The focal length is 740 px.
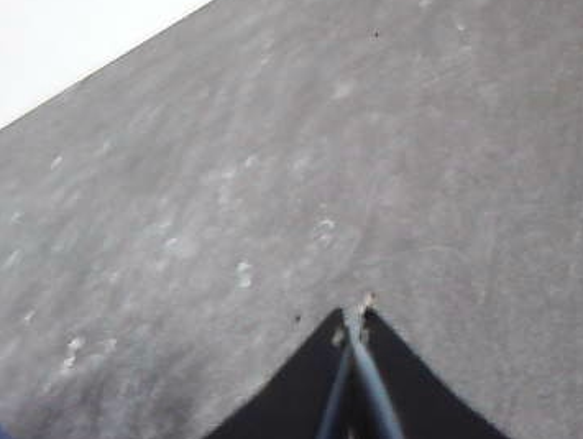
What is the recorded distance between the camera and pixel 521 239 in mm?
286

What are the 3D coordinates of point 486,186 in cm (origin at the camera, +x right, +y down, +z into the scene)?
(8.6, -1.4, 32.0)

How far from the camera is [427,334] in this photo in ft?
0.932

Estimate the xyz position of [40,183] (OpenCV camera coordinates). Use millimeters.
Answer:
(-232, -34, 711)

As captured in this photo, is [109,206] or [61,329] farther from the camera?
[109,206]

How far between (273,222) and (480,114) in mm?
127

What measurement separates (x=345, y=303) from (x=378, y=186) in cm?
7.3

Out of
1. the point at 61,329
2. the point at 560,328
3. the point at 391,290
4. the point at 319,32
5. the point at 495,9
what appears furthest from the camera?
the point at 319,32

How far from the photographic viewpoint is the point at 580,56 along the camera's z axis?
0.340m

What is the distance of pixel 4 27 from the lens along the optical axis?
856 mm

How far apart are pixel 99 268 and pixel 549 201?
31.7 centimetres

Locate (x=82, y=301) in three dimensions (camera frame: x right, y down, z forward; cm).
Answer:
(-13.1, 5.1, 48.5)

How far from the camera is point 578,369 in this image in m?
0.233

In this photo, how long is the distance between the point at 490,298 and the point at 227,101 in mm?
346

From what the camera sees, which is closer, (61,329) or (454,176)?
(454,176)

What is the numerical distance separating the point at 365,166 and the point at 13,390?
24.9 cm

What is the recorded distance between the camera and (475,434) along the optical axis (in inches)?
3.39

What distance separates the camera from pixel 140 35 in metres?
0.843

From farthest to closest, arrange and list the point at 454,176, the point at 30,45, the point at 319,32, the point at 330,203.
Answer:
the point at 30,45, the point at 319,32, the point at 330,203, the point at 454,176

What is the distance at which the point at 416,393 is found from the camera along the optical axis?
96 mm

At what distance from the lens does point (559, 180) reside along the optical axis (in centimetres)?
29.4

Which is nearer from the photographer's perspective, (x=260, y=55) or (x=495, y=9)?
(x=495, y=9)

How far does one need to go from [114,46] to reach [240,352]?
0.598 metres
